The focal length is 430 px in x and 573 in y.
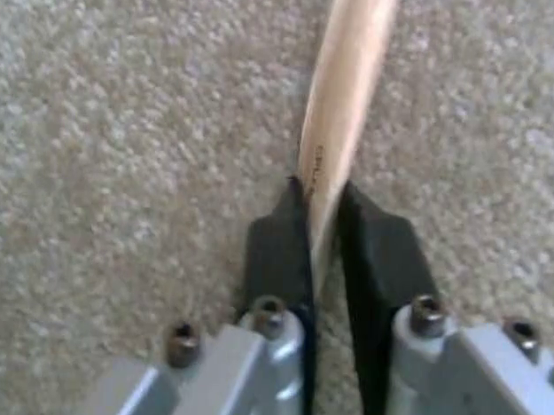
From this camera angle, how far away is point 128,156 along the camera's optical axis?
13.7 centimetres

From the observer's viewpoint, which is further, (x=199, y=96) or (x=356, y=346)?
(x=199, y=96)

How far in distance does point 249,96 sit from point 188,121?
20mm

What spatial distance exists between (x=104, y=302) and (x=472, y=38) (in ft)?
0.428

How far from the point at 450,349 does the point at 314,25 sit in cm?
9.3

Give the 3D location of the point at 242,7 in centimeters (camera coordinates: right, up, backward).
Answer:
(-1.2, 5.1, -14.6)

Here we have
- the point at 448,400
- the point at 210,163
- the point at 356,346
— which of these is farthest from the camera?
the point at 210,163

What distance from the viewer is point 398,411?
0.089 m

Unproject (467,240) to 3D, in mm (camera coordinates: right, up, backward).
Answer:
(55, -7, -124)

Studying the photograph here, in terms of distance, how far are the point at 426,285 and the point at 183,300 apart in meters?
0.070

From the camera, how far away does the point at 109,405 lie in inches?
2.69

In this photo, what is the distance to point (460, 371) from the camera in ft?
0.244

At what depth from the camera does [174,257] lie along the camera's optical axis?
0.129 meters

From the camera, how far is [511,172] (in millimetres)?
128

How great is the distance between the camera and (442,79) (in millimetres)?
136

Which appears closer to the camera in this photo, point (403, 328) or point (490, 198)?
point (403, 328)

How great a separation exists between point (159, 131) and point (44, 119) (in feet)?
0.128

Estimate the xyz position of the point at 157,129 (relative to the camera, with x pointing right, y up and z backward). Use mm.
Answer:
(-39, 19, -139)

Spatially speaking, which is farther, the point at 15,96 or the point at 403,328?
the point at 15,96

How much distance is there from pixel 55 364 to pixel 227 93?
3.14 inches

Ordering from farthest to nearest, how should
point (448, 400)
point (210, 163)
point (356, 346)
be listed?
point (210, 163), point (356, 346), point (448, 400)

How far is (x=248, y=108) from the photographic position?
138mm

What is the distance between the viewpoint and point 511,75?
13.5 cm
